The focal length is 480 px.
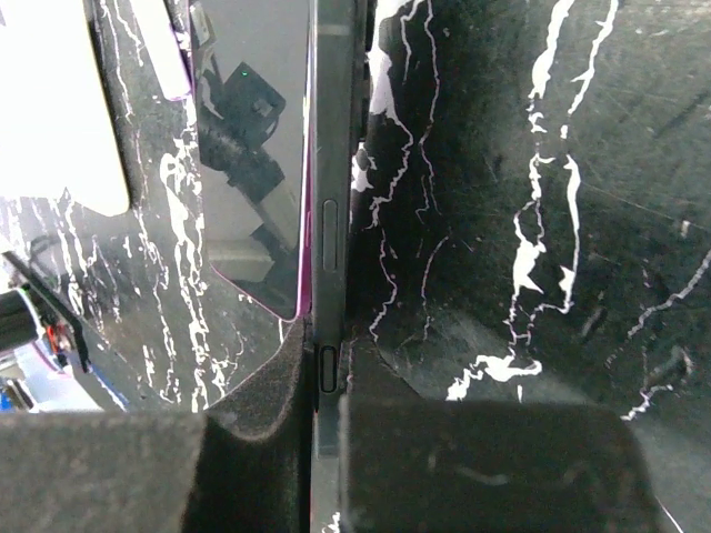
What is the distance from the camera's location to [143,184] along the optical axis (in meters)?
0.28

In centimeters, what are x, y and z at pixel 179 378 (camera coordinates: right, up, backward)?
(-12.8, -8.1, -34.8)

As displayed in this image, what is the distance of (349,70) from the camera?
3.16 inches

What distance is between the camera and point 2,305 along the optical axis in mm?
508

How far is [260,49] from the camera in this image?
17.8 cm

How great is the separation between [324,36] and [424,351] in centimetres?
12.6

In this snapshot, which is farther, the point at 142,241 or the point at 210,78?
the point at 142,241

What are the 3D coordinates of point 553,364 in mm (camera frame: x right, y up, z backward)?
(60, -30, -146)

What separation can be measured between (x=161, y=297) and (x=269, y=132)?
0.18m

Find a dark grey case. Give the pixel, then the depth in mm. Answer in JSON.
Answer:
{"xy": [332, 200], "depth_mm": 92}

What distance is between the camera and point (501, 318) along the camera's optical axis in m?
0.15

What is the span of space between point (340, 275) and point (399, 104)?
7.5 centimetres

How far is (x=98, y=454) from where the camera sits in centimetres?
3.2

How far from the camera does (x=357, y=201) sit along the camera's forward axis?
0.577 feet

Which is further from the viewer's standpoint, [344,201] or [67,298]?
[67,298]

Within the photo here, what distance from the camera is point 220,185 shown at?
0.736 ft

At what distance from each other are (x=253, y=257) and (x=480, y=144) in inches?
4.87

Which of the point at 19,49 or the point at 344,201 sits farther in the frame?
the point at 19,49
